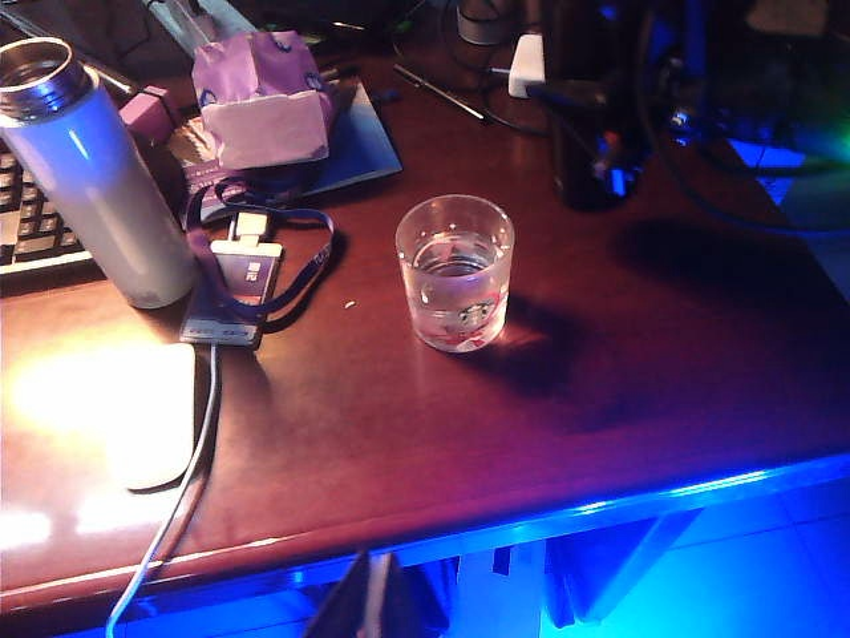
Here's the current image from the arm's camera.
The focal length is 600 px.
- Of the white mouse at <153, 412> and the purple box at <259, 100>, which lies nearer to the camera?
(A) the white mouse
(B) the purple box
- A
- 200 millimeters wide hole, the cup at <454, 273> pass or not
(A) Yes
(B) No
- A
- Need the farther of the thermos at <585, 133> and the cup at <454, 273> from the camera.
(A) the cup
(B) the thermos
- A
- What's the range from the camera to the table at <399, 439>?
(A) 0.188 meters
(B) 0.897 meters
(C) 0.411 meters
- C
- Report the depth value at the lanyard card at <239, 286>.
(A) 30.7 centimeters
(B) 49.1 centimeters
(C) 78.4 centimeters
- B
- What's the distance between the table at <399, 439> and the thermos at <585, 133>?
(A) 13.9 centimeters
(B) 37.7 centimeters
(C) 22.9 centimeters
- C
